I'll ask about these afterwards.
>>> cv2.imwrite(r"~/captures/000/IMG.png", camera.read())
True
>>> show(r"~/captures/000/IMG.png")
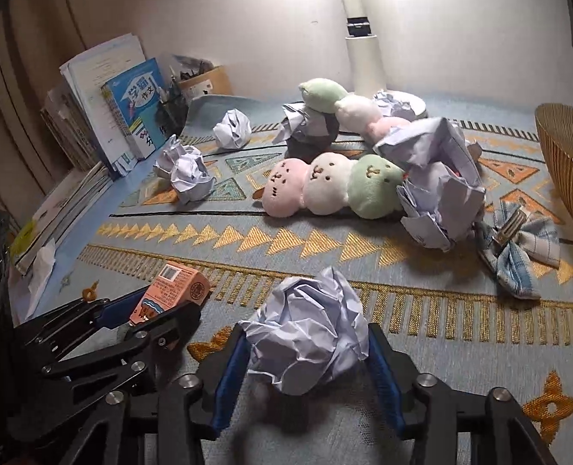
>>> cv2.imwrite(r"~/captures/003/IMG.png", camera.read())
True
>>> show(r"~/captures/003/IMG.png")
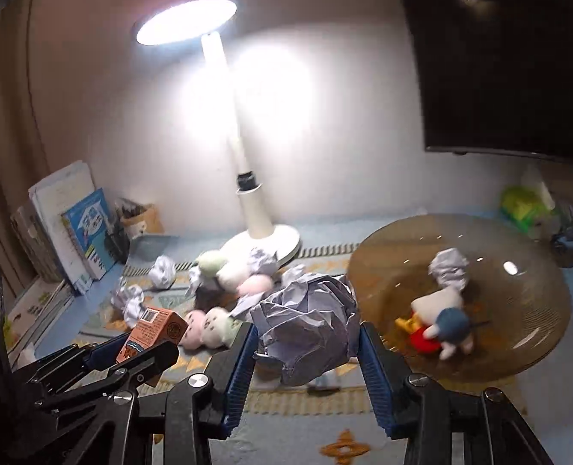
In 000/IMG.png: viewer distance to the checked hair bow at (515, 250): 11 cm
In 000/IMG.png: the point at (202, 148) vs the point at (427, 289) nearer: the point at (427, 289)
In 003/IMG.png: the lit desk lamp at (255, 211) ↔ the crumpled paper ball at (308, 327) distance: 39 cm
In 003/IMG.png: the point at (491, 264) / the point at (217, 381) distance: 37 cm
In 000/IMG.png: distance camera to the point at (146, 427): 6 cm
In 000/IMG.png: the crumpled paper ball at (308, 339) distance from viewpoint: 9 cm
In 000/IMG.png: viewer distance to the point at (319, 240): 18 cm
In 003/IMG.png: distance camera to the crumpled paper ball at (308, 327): 10 cm
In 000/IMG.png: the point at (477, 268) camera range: 13 cm
